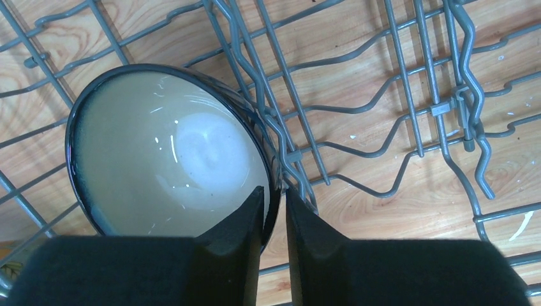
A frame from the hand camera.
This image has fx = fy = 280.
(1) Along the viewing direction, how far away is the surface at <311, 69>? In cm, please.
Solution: 18.4 cm.
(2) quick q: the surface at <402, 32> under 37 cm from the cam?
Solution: Yes.
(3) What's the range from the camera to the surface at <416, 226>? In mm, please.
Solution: 229 mm.
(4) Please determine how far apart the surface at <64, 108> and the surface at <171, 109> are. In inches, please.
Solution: 4.5 in.
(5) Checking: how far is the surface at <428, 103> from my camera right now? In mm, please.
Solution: 187 mm.
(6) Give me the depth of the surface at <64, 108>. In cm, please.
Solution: 20.8 cm.
